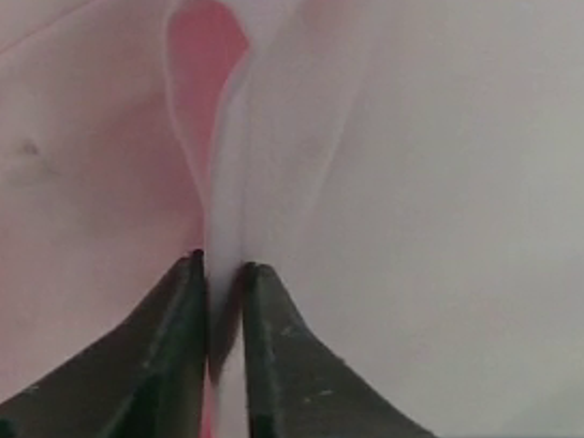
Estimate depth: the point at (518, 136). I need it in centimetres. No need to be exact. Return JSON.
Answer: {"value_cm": 19}
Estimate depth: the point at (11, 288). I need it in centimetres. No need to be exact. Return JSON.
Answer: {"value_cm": 16}
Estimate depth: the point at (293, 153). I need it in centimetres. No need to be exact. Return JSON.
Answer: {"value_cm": 17}
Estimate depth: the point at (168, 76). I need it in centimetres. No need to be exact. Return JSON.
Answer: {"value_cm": 16}
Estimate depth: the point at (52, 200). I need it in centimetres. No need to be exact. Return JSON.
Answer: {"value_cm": 16}
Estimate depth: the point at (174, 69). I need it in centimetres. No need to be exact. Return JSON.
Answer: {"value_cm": 16}
